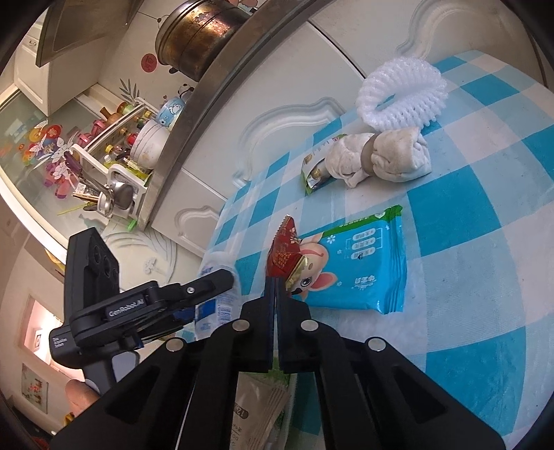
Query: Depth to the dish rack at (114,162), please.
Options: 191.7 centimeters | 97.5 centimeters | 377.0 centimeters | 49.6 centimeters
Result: 49.6 centimeters
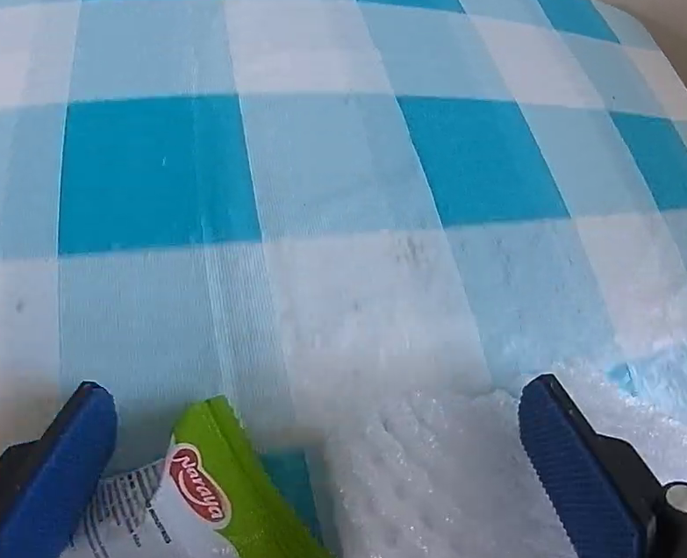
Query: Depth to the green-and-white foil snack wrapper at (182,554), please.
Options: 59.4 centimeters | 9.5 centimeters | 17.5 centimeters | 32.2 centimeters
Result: 9.5 centimeters
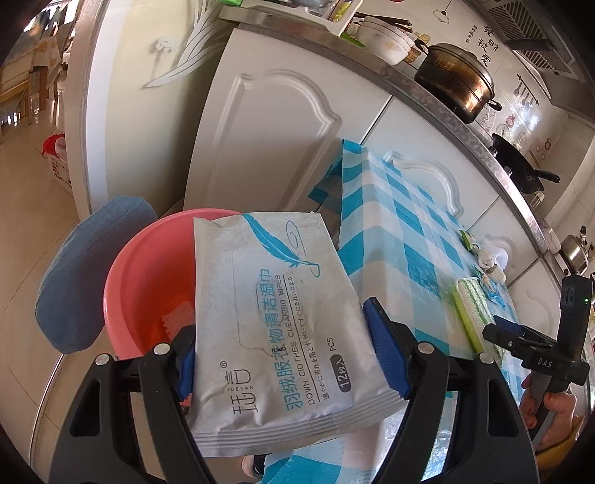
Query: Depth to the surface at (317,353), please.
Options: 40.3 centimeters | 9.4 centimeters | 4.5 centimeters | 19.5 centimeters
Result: 9.4 centimeters
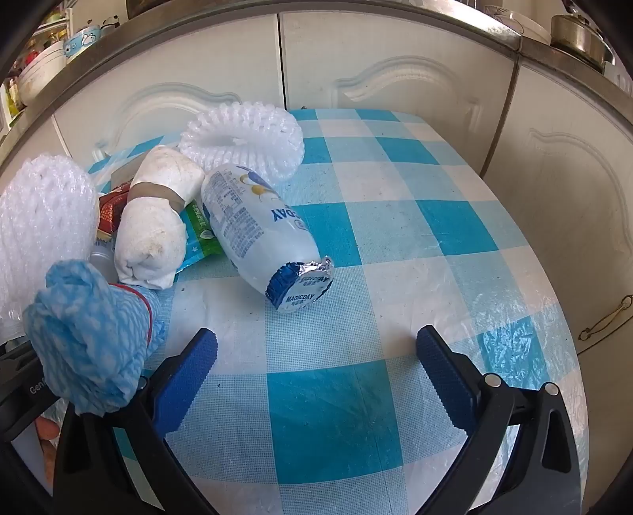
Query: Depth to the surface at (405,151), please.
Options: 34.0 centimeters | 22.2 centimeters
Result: 22.2 centimeters
